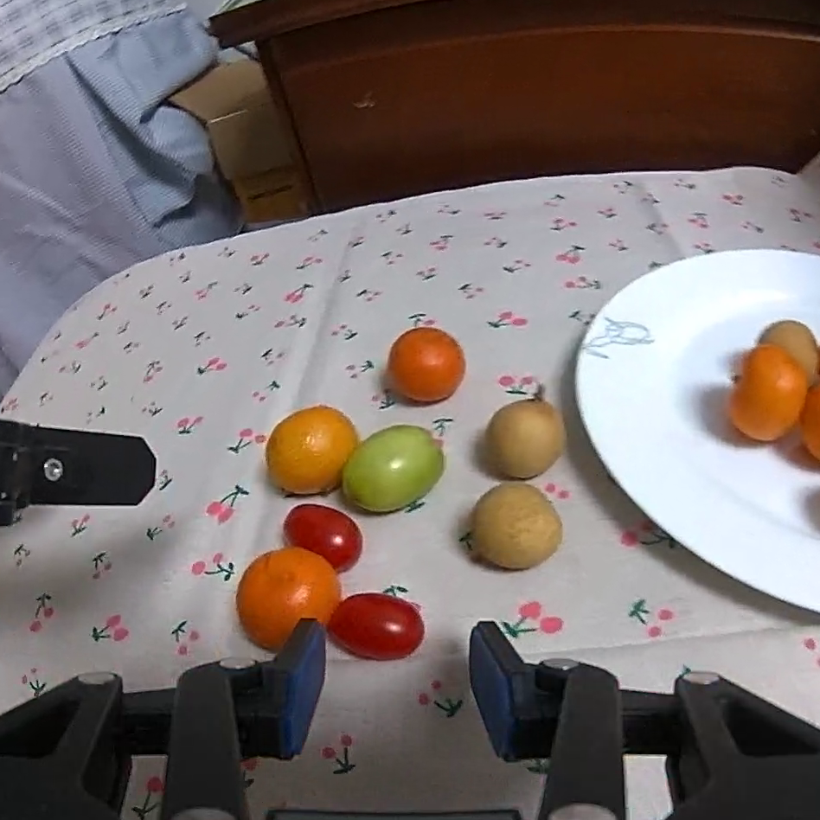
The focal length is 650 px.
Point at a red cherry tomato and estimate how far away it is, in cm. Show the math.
Position in the image: (374, 626)
Edges: (376, 592), (376, 659)
Size in the image = 659 - 592 = 67 px
Real size ~ 2.0 cm
Depth = focal length * real size / size in the image = 650 * 2.0 / 67 = 19.4 cm
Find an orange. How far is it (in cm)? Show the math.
Position in the image: (287, 583)
Edges: (238, 619), (332, 568)
Size in the image = sqrt((332 - 238)**2 + (619 - 568)**2) = 107 px
Real size ~ 3.4 cm
Depth = focal length * real size / size in the image = 650 * 3.4 / 107 = 20.7 cm
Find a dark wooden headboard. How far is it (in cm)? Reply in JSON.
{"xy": [441, 72], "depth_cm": 37.6}
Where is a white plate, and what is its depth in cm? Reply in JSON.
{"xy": [657, 356], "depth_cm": 24.3}
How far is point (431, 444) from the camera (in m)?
0.227
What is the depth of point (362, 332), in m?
0.314
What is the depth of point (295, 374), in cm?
30.3
